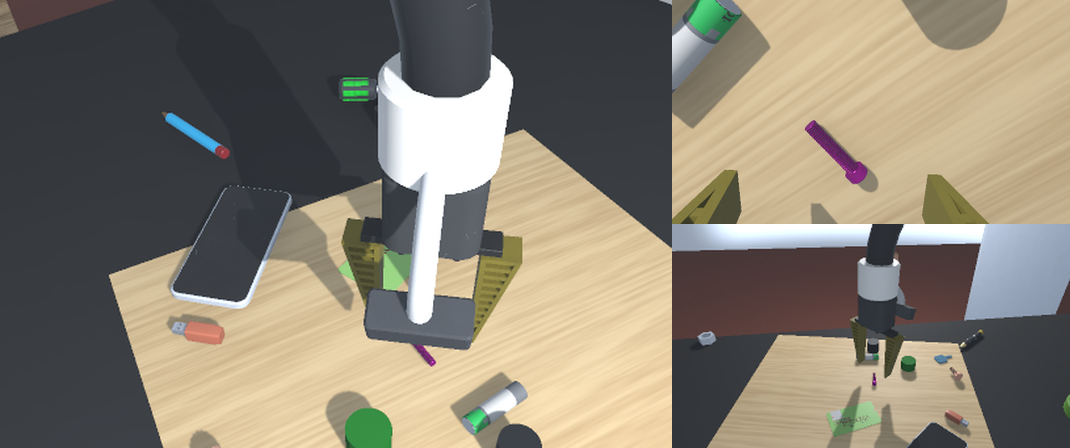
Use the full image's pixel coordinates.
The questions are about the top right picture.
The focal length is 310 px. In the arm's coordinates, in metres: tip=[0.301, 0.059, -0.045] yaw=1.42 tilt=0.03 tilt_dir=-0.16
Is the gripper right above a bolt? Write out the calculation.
Bolt: at (837, 153)
Going straight down, the gripper lands at: (833, 154)
Error right in the image ≈ 0.002 m
Error up in the image ≈ 0.000 m
Image right, in the arm's axes = (cos(yaw), sin(yaw)) = (cos(1.42), sin(1.42)) = (0.150, 0.989)
Image up, in the arm's axes = (-sin(yaw), cos(yaw)) = (-0.989, 0.150)
Move = error right * image right + error up * image up = 0.002 * (0.150, 0.989) + 0.000 * (-0.989, 0.150) = (0.000, 0.002) m
New position = tip + move = (0.301, 0.059) + (0.000, 0.002) = (0.301, 0.061) m
Distance to move = sqrt(0.000^2 + 0.002^2) = 0.002 m
Lined up (within 0.02 m)? 0.002 < 0.02, so yes
